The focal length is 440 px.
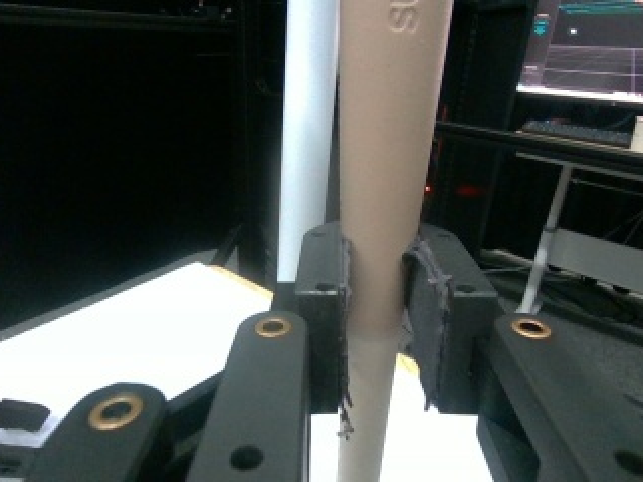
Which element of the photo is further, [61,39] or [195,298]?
[61,39]

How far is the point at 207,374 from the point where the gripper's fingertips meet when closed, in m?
0.43

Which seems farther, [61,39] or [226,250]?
[226,250]

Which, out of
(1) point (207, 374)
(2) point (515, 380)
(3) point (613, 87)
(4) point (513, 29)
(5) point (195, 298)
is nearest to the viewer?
(2) point (515, 380)

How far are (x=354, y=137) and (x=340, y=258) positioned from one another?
0.02 metres

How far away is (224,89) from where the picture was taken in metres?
1.47

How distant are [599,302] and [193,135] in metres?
1.69

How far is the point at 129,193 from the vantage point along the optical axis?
1.38m

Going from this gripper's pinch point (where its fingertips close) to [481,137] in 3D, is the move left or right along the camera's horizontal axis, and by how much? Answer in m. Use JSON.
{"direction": "right", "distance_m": 0.361}

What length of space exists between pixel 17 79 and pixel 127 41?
0.29 metres

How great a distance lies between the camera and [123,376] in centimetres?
48.0

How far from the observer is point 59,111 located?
3.714 ft

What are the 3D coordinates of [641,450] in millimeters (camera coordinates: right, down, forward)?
(35, 23, 47)

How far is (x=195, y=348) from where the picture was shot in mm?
529

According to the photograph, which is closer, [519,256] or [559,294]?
[559,294]

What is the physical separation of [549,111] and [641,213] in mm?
522

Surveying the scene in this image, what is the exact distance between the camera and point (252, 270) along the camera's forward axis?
5.713 feet

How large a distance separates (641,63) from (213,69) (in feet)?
4.13

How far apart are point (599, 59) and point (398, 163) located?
1488mm

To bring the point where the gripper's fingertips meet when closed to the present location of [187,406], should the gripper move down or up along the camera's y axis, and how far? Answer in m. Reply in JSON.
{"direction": "down", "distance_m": 0.018}

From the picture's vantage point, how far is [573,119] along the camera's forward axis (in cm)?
135.5

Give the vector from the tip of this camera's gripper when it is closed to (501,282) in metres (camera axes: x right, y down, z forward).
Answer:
(0.763, 0.171, 1.746)

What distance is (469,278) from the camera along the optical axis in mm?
78

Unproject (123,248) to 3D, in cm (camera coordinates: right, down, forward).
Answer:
(-64.8, 2.3, 144.6)

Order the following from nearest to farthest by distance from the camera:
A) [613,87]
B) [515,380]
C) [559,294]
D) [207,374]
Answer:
[515,380], [207,374], [613,87], [559,294]

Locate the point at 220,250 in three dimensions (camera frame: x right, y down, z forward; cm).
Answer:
(-36.7, 3.3, 160.0)

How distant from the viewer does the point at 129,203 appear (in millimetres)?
1393
